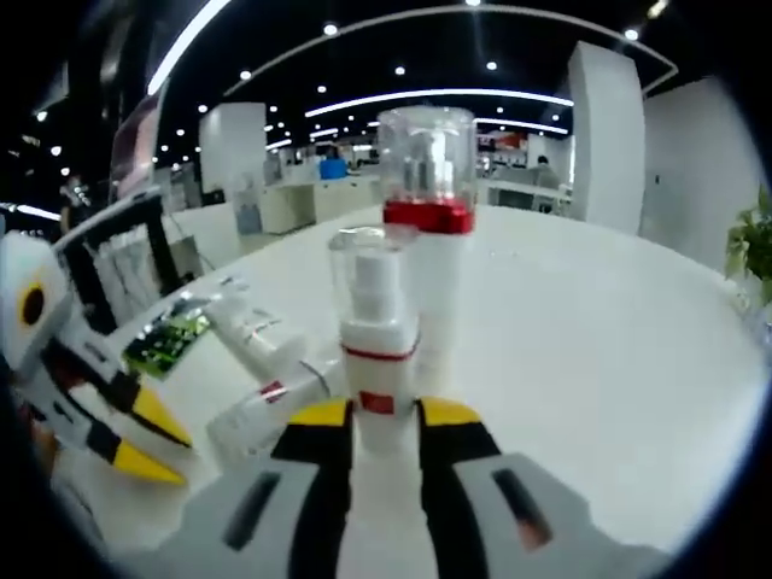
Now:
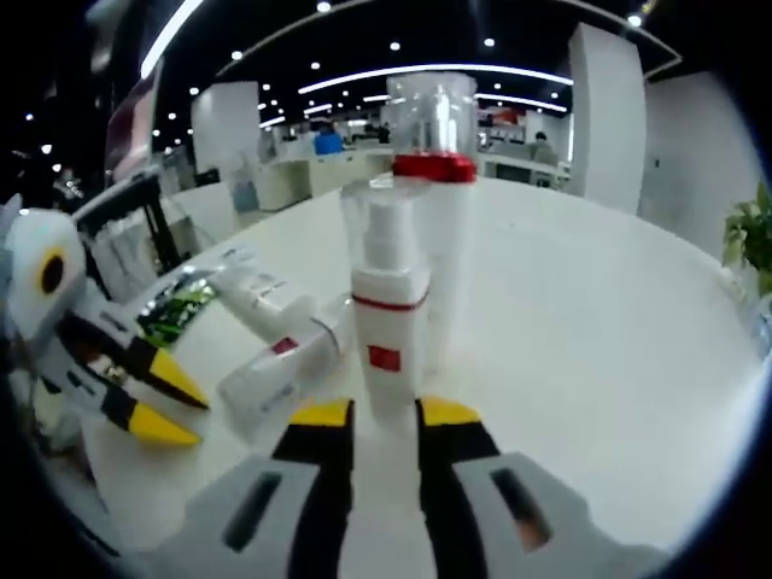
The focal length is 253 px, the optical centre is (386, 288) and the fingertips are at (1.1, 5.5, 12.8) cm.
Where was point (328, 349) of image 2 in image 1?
[319, 394]
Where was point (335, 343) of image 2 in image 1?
[326, 388]
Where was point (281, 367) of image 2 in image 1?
[269, 412]
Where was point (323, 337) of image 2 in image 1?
[314, 383]
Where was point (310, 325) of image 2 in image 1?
[301, 369]
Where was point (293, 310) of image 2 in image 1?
[286, 350]
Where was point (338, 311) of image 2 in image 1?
[330, 355]
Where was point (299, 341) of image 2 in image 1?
[289, 387]
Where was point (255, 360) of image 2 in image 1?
[243, 402]
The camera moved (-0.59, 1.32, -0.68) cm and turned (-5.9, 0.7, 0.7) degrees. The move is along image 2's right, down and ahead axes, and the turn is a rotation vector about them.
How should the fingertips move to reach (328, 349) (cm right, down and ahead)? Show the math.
Same point in image 1: (319, 394)
Lens distortion: too large to triangulate
Estimated depth ≈ 15.9 cm
Right of the camera ≈ -3.8 cm
Down from the camera ≈ 4.0 cm
From the fingertips = (right, down, depth) − fingertips = (-3.8, 4.0, 15.9) − (1.1, 5.5, 12.8) = (-4.9, -1.5, 3.1) cm
Would the fingertips close on that exact spot? no
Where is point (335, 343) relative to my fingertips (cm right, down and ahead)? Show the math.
Same point in image 1: (326, 388)
Lens distortion: too large to triangulate
Estimated depth ≈ 16.2 cm
Right of the camera = (x − centre x) × depth ÷ focal length = (335 − 386) × 16.2 ÷ 253 = -3.3 cm
Down from the camera = (y − centre y) × depth ÷ focal length = (343 − 288) × 16.2 ÷ 253 = 3.5 cm
From the fingertips = (right, down, depth) − fingertips = (-3.3, 3.5, 16.2) − (1.1, 5.5, 12.8) = (-4.4, -2.0, 3.4) cm
Would the fingertips close on that exact spot? no
